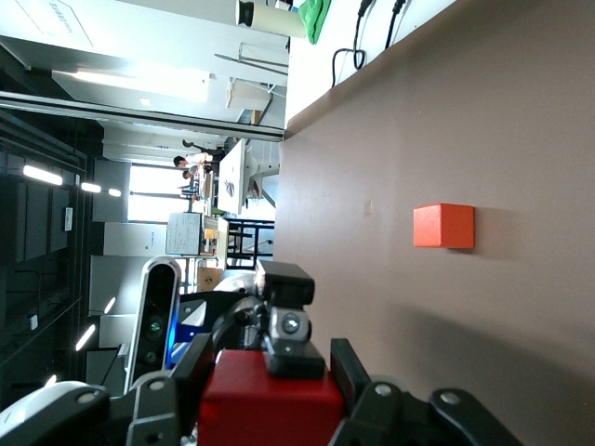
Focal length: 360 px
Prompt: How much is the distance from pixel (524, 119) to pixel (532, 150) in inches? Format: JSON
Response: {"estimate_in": 1.3}

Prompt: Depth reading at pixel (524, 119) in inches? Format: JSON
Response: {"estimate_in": 13.9}

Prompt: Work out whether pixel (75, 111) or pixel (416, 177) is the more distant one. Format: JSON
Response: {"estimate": "pixel (75, 111)"}

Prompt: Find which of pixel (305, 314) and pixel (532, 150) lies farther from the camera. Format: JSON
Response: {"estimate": "pixel (532, 150)"}

